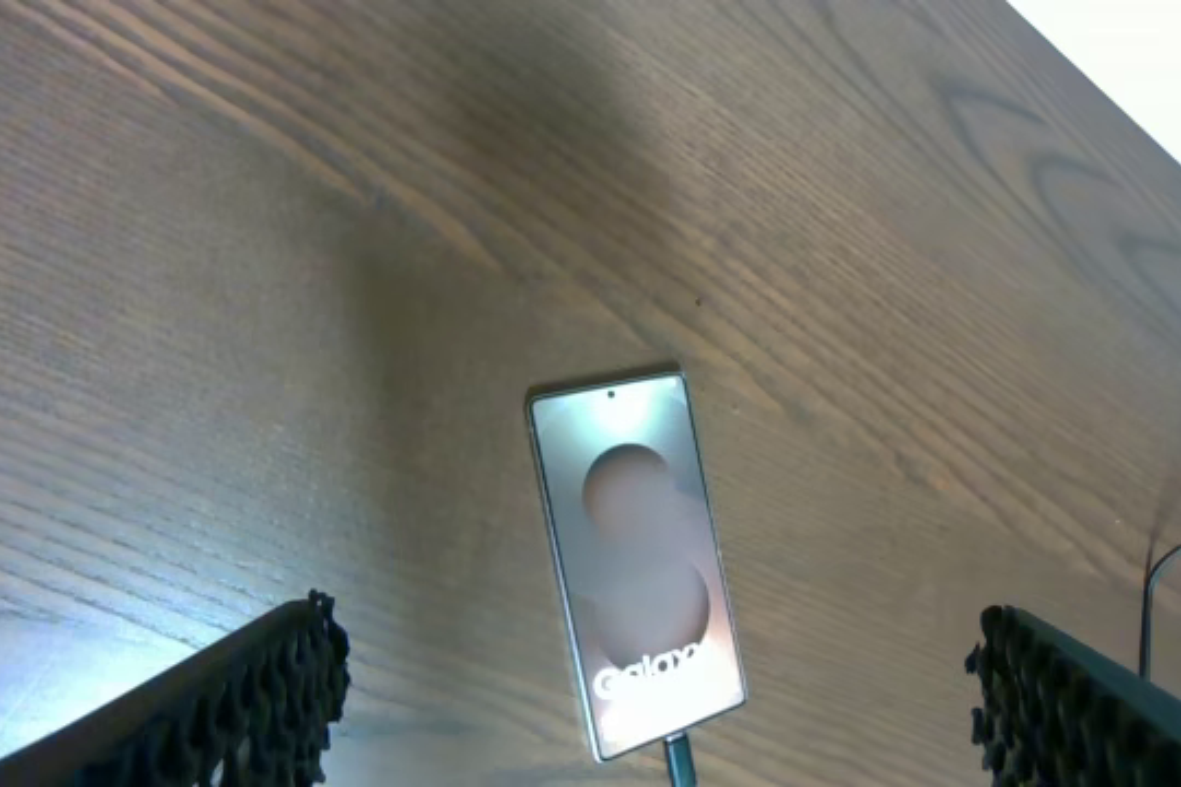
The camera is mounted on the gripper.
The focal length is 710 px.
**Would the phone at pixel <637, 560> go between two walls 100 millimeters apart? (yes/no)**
yes

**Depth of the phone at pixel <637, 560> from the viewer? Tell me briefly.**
I'd say 322 millimeters.

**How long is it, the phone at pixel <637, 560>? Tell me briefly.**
About 160 millimeters, I think.

